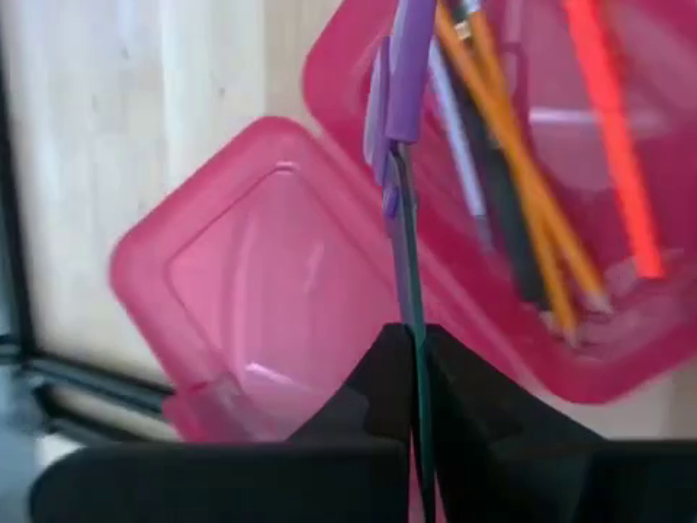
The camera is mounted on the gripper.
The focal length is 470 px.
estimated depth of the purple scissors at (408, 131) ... 3.9 in
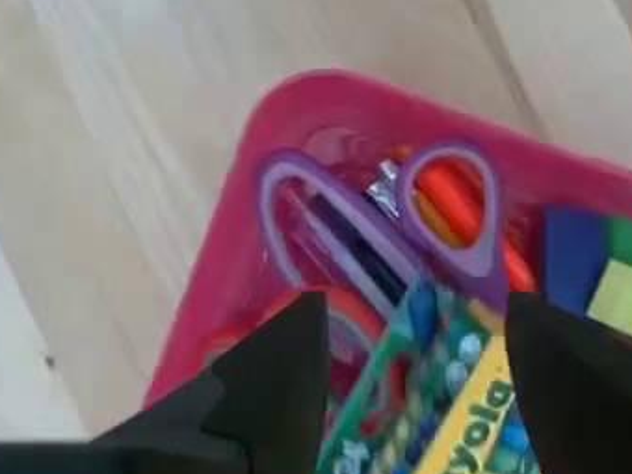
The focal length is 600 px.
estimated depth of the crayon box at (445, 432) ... 6.1 in
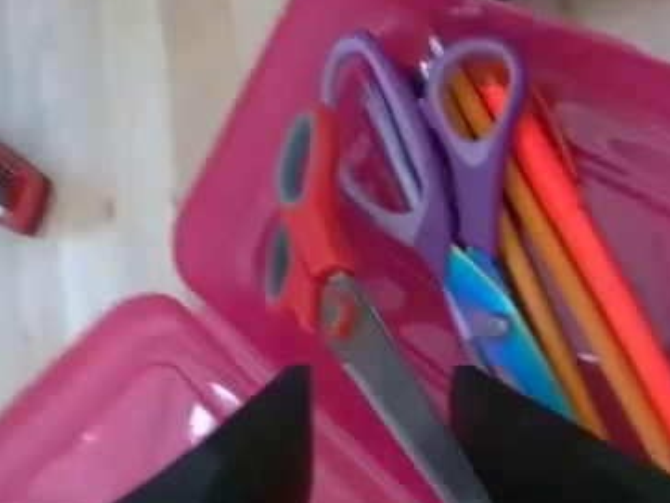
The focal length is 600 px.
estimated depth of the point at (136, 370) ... 9.2 in
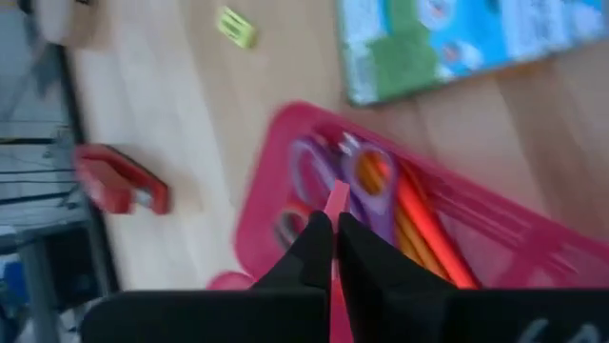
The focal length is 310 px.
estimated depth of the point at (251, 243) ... 9.8 in
